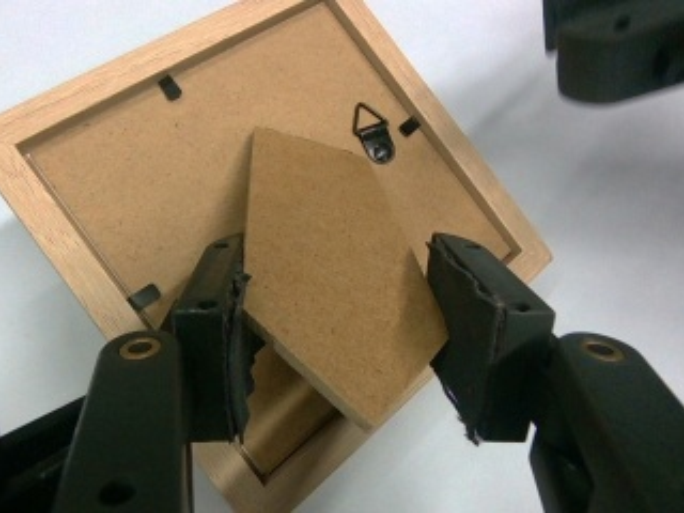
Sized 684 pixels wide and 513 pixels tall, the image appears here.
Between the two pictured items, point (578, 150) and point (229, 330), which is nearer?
point (229, 330)

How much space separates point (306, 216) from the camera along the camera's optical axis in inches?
3.63

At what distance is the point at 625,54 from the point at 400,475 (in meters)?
0.12

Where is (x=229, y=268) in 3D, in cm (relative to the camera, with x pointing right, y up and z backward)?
(-1.9, -0.2, -7.5)

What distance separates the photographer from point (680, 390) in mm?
168

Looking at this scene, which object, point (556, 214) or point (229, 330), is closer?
point (229, 330)

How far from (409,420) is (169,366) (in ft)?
0.34

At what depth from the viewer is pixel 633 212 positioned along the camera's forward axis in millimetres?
199

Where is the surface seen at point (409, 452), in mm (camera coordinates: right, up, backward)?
(20, -59, -143)

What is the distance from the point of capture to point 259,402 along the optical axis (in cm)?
10.3

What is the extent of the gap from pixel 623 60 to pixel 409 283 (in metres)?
0.07

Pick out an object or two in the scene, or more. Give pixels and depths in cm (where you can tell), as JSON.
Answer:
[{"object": "little triangular metal hanger", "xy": [370, 120]}, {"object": "brown fibreboard easel stand", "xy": [328, 289], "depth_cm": 7.9}]

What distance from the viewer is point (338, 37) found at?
13.8 centimetres

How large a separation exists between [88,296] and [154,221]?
0.02m

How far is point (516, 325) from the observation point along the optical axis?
6.8 cm

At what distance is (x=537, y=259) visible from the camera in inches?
5.43

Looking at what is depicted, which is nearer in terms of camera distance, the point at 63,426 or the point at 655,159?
the point at 63,426

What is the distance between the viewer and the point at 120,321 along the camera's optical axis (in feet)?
0.31
